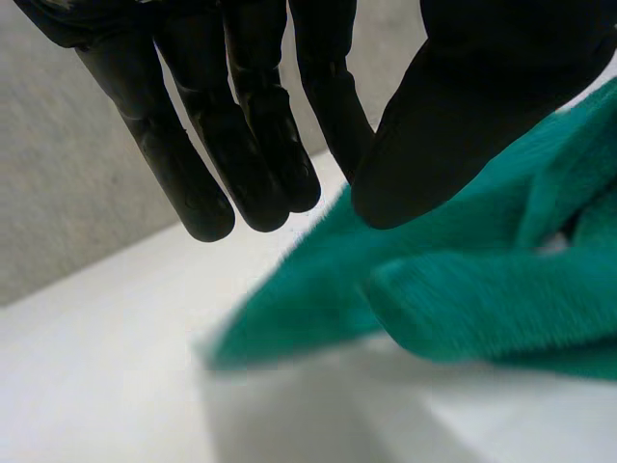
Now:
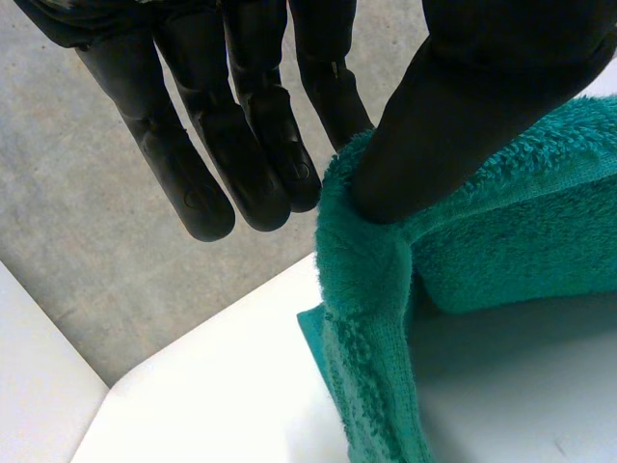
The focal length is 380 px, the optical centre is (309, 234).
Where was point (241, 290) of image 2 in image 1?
[91, 257]
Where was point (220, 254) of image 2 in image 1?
[65, 212]
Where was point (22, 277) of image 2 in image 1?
out of view
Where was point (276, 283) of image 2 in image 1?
[132, 252]
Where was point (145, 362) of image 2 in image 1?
out of view
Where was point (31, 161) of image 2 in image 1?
out of view
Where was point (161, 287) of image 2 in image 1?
out of view
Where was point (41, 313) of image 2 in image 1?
out of view
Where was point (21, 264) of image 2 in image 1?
out of view
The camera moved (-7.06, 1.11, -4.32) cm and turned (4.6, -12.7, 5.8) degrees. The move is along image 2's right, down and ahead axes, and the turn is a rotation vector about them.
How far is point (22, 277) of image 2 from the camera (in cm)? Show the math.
Same point in image 1: out of view, so can't triangulate
Depth: about 58.4 cm
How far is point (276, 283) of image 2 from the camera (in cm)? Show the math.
Same point in image 1: (132, 252)
Lens distortion: small
With the camera's turn undone = (132, 252) rotated by (-4.6, 12.7, -5.8) degrees = (229, 293)
Shift in x = 229 - 276 = -47 px
Pixels from centre = 229 - 309 = -80 px
Depth = (focal length * move right - pixels from centre * move ahead) / shift = (380 * (-7.06) - (-80) * (-4.32)) / (-47) = (-2682.8 - 345.6) / (-47) = -3028.4 / (-47) = 64.4 cm
